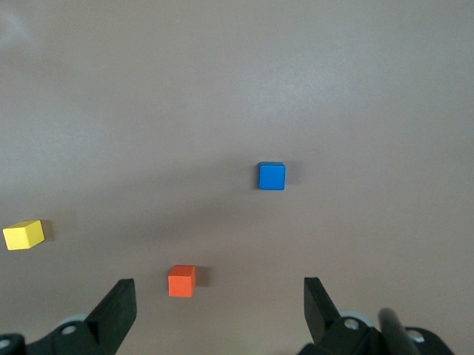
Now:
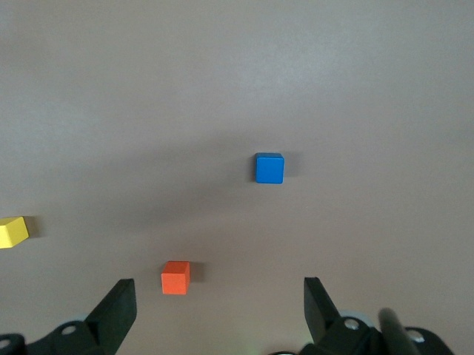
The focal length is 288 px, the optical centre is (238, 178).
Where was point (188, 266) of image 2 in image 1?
[194, 270]
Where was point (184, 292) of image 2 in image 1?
[189, 295]
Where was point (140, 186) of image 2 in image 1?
[150, 192]
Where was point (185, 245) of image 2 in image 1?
[191, 250]
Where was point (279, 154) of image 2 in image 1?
[281, 163]
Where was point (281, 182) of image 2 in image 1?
[282, 189]
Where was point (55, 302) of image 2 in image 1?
[65, 304]
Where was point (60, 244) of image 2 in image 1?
[73, 247]
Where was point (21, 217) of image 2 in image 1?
[38, 221]
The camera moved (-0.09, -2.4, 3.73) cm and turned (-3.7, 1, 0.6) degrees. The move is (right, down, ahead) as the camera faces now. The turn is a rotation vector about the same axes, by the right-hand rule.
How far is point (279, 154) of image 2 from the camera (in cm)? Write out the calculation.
Match in image 1: (281, 163)
Lens distortion: small
With the camera's turn undone = (281, 163) rotated by (3.7, -1, -0.6) degrees = (276, 144)
Disparity in y = 144 - 154 = -10 px
Pixels from centre = 144 - 178 = -34 px
Depth = (focal length × move down - pixels from centre × move ahead) / disparity = (288 × (-2.4) - (-34) × 3.73) / (-10) = (-691.2 - (-126.82)) / (-10) = -564.38 / (-10) = 56.4 cm
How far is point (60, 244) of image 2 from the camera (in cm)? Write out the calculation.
Match in image 1: (73, 247)
Lens distortion: small
With the camera's turn undone = (73, 247) rotated by (3.7, -1, -0.6) degrees = (69, 230)
Disparity in y = 230 - 244 = -14 px
Pixels from centre = 230 - 178 = 52 px
Depth = (focal length × move down - pixels from centre × move ahead) / disparity = (288 × (-2.4) - 52 × 3.73) / (-14) = (-691.2 - 193.96) / (-14) = -885.16 / (-14) = 63.2 cm
